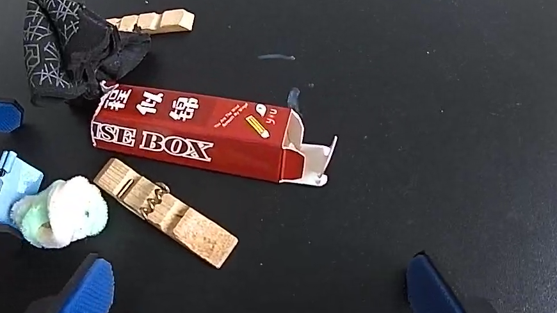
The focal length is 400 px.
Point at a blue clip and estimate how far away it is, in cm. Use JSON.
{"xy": [14, 178], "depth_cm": 13.1}
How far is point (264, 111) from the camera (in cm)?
13.3
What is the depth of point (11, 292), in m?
0.121
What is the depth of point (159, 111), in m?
0.137
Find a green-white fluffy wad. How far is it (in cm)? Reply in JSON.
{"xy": [63, 220], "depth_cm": 11.4}
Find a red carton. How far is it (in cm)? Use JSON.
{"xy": [193, 137], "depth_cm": 13.3}
